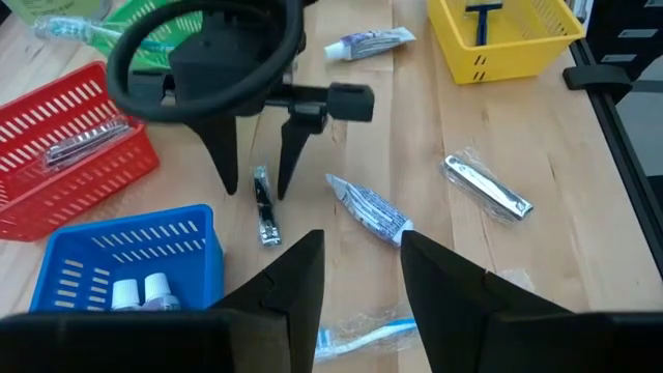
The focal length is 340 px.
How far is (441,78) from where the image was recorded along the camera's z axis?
14.12 inches

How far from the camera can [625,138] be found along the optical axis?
31.1 centimetres

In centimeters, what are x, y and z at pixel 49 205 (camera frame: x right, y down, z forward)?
(-23.0, 1.3, 26.7)

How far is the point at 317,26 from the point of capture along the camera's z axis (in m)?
0.41

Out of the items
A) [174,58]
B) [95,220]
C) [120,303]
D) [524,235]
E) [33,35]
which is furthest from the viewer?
[33,35]

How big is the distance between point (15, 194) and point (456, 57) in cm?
43.9

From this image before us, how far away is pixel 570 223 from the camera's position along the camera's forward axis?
273mm

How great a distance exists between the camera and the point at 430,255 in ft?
0.28

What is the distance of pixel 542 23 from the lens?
349 millimetres

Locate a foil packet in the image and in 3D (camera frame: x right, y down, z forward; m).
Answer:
(487, 187), at (0.129, -0.002, 0.282)

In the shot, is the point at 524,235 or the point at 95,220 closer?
the point at 524,235

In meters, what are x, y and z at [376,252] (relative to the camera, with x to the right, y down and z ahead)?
(0.034, 0.050, 0.269)

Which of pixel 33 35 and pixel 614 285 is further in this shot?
pixel 33 35

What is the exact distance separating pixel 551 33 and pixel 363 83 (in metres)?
0.20

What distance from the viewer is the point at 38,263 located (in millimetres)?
280

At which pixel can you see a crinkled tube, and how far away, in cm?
(369, 207), 26.7 cm

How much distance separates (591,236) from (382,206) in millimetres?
170

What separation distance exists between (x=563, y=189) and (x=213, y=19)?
302mm

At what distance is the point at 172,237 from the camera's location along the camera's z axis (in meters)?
0.25
